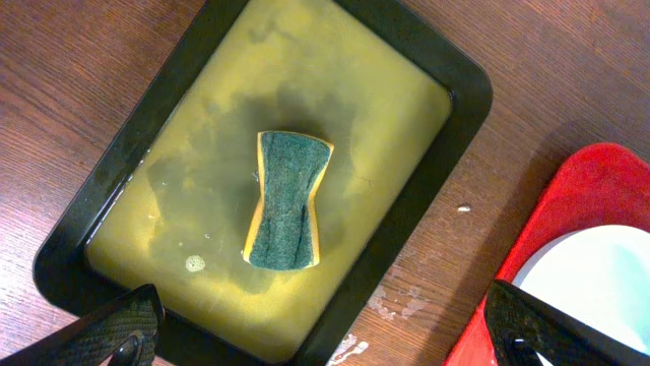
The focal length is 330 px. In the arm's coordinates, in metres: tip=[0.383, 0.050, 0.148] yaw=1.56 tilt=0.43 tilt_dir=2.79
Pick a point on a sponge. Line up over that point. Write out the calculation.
Sponge: pixel (280, 249)
Where the gripper would land: (294, 225)
Offset right in the picture ≈ -0.010 m
Offset up in the picture ≈ -0.016 m
Picture right, in the arm's axes = (cos(yaw), sin(yaw)) = (cos(1.56), sin(1.56)) = (0.011, 1.000)
Picture up, in the arm's axes = (-sin(yaw), cos(yaw)) = (-1.000, 0.011)
Move = offset right × picture right + offset up × picture up = -0.010 × (0.011, 1.000) + (-0.016) × (-1.000, 0.011) = (0.016, -0.010) m
Goal = tip + move = (0.383, 0.050) + (0.016, -0.010) = (0.399, 0.040) m
Length of the move = √(0.016² + (-0.010)²) = 0.019 m
Already lined up (within 0.02 m)? 0.019 < 0.02, so yes
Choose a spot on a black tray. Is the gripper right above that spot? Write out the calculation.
Black tray: pixel (73, 288)
Where the gripper would land: (294, 225)
Offset right in the picture ≈ -0.139 m
Offset up in the picture ≈ -0.038 m
Picture right, in the arm's axes = (cos(yaw), sin(yaw)) = (cos(1.56), sin(1.56)) = (0.011, 1.000)
Picture up, in the arm's axes = (-sin(yaw), cos(yaw)) = (-1.000, 0.011)
Move = offset right × picture right + offset up × picture up = -0.139 × (0.011, 1.000) + (-0.038) × (-1.000, 0.011) = (0.036, -0.139) m
Goal = tip + move = (0.383, 0.050) + (0.036, -0.139) = (0.419, -0.089) m
Length of the move = √(0.036² + (-0.139)²) = 0.144 m
Lined up (within 0.02 m)? 0.144 ≥ 0.02, so no
